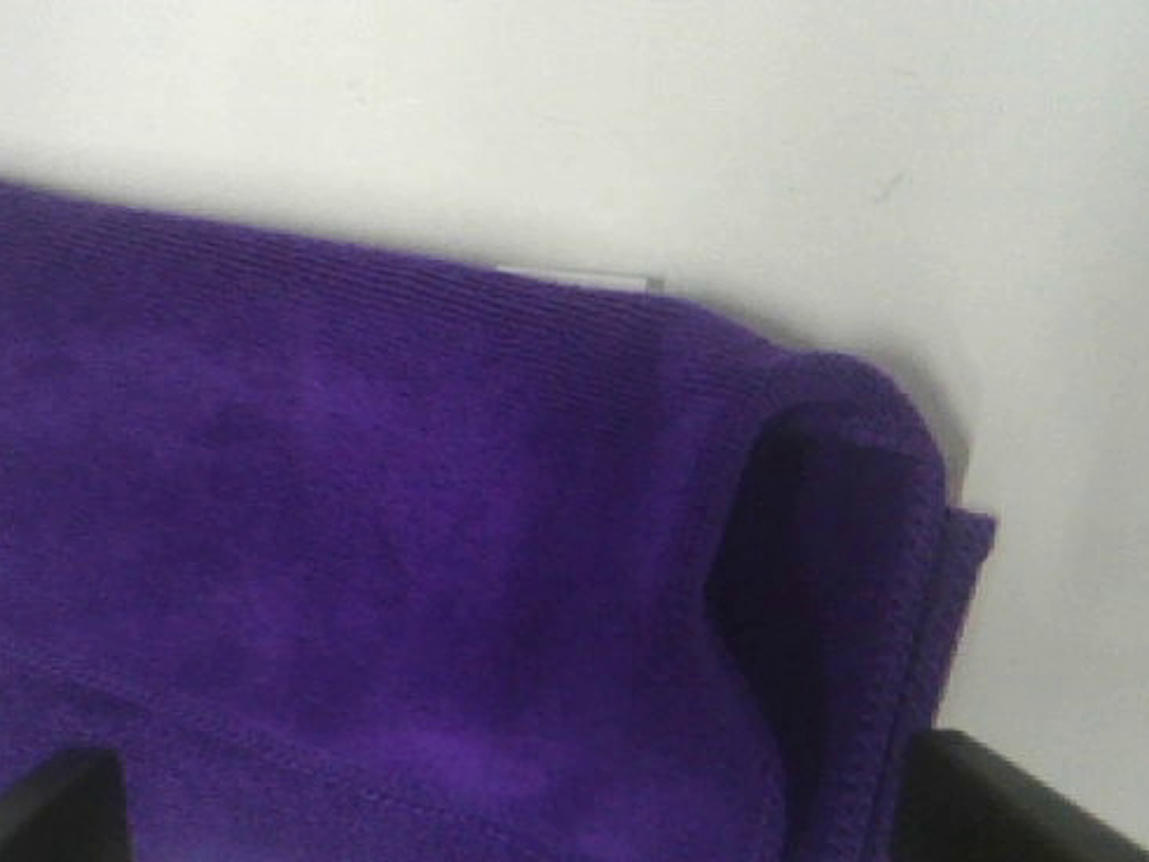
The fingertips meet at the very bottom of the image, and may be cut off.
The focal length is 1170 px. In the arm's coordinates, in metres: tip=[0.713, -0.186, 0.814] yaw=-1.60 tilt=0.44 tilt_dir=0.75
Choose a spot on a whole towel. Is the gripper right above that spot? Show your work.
Whole towel: pixel (504, 619)
Going straight down, the gripper lands at: (613, 709)
Error right in the picture ~ -0.018 m
Error up in the picture ~ 0.012 m
Picture right, in the arm's axes = (cos(yaw), sin(yaw)) = (cos(-1.60), sin(-1.60)) = (-0.029, -1.000)
Picture up, in the arm's axes = (-sin(yaw), cos(yaw)) = (1.000, -0.029)
Move = error right * picture right + error up * picture up = -0.018 * (-0.029, -1.000) + 0.012 * (1.000, -0.029) = (0.013, 0.018) m
Target = tip + move = (0.713, -0.186) + (0.013, 0.018) = (0.726, -0.168) m
Distance to move = sqrt(0.013**2 + 0.018**2) = 0.022 m
Lined up (within 0.02 m)? 0.022 >= 0.02, so no
